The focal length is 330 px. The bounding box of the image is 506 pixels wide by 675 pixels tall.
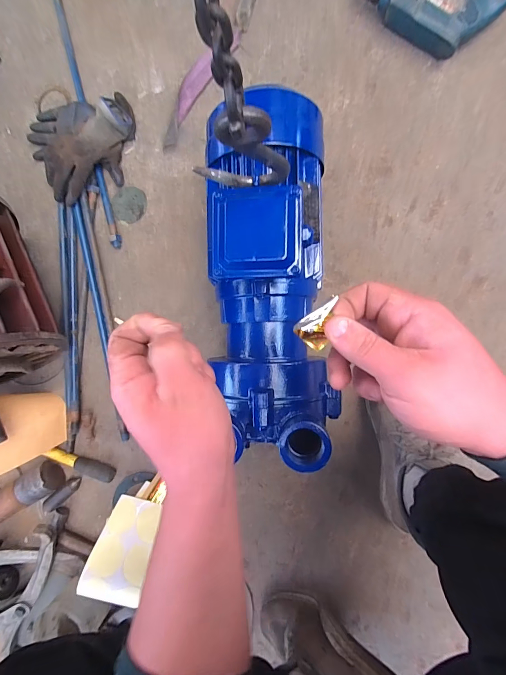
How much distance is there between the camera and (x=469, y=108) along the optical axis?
59.4 cm

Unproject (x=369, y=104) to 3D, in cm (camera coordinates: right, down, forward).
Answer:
(21.2, -42.9, 61.4)

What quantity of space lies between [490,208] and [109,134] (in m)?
0.728

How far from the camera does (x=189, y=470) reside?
21.6cm

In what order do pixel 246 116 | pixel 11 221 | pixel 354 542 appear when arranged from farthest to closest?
pixel 354 542 → pixel 11 221 → pixel 246 116

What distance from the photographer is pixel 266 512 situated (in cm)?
64.7

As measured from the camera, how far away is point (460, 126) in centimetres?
59.6

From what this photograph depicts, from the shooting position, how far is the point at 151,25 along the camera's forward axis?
666 mm

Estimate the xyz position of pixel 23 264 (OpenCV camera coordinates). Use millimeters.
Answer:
(-401, -128, 548)

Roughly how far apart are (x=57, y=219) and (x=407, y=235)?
70.1 centimetres

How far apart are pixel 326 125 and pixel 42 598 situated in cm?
110.4

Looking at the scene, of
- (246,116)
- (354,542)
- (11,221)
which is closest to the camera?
(246,116)

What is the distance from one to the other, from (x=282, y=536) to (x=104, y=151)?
0.844 m

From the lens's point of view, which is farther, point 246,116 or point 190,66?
point 190,66

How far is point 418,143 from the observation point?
1.988 ft

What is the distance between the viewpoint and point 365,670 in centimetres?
52.0

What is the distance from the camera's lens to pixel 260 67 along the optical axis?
2.103 feet

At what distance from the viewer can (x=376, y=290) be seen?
9.61 inches

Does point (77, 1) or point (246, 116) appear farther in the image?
point (77, 1)

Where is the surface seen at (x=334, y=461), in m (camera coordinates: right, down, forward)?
(0.153, 0.238, 0.633)

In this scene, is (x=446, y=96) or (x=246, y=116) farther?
(x=446, y=96)

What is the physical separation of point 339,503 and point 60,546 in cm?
57.0

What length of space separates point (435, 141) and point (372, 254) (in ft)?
0.730
